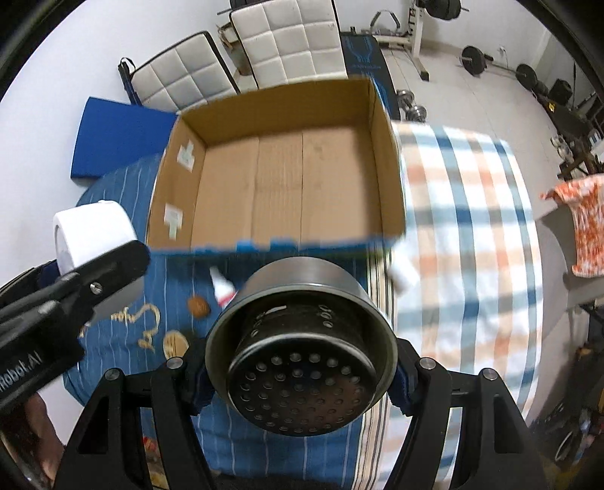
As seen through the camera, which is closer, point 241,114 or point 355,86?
point 355,86

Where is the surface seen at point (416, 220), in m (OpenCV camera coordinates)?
(0.170, -0.051, 0.311)

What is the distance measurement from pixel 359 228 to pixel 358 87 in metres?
0.218

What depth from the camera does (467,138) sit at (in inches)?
12.42

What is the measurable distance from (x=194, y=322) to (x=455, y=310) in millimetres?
413

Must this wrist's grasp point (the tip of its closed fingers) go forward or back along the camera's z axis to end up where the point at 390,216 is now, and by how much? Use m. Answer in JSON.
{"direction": "forward", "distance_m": 0.139}

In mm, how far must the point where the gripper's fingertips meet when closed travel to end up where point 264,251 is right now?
123

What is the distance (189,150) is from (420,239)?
1.363 feet

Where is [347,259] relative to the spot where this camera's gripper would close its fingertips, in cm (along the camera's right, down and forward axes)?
(6.5, -3.1, 19.5)

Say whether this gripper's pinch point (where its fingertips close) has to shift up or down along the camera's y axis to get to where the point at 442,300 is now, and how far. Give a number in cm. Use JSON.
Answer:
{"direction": "down", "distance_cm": 2.9}

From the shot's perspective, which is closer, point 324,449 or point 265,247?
point 265,247

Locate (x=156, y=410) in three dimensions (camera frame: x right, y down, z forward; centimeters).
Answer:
(-4.0, 4.4, 4.5)

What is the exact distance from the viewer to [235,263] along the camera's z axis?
35.5 centimetres

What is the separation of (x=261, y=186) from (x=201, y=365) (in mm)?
337

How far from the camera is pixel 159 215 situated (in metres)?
0.304

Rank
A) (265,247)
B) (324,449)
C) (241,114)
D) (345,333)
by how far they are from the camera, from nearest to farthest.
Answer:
(345,333) → (265,247) → (324,449) → (241,114)

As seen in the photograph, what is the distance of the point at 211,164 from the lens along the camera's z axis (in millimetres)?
399

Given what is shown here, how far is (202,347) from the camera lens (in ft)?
0.266

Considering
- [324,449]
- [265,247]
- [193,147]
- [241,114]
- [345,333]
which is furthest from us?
[193,147]

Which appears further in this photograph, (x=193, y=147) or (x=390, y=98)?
(x=390, y=98)

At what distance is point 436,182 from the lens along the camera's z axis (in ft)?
1.021

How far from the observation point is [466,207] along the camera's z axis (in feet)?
0.968

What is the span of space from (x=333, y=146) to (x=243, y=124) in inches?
6.48

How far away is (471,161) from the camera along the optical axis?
0.306 m

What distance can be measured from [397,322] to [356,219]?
16.0 cm

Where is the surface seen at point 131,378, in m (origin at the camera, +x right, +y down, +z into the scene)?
(-0.061, 0.045, 0.059)

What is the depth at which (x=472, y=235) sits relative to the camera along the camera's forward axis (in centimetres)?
28.6
